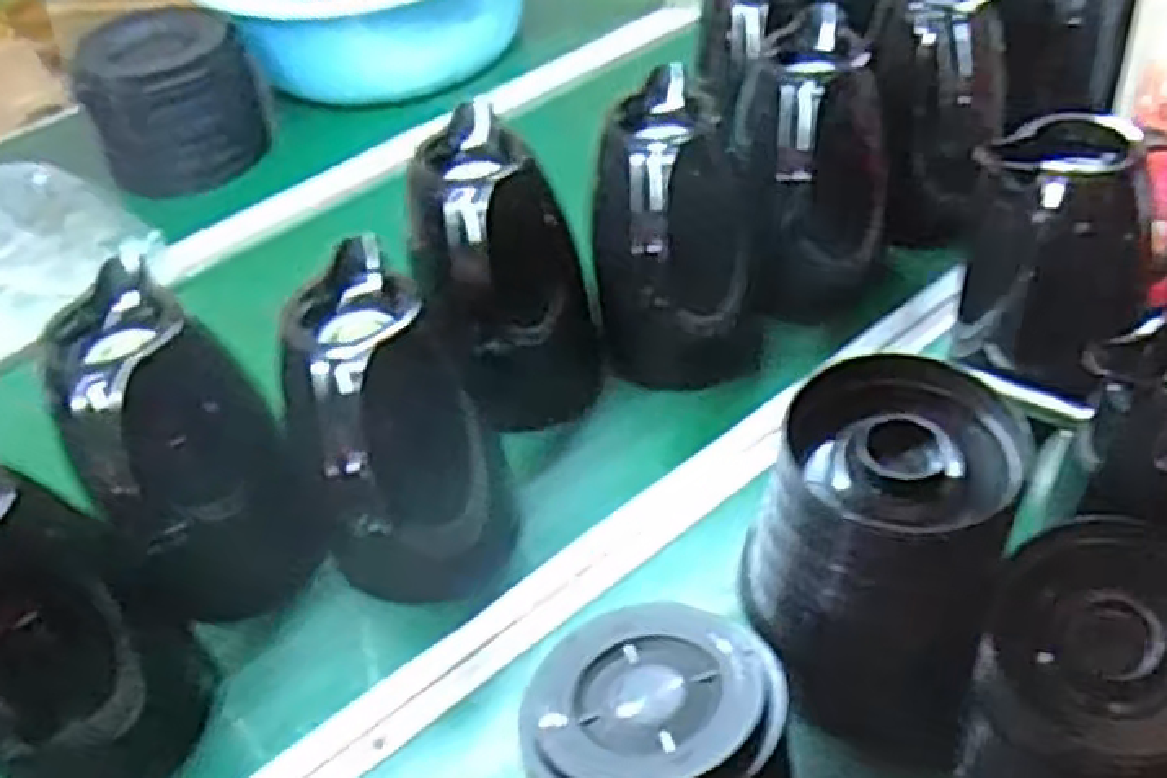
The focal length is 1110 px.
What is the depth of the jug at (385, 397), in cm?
69.5
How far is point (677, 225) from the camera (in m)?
0.76
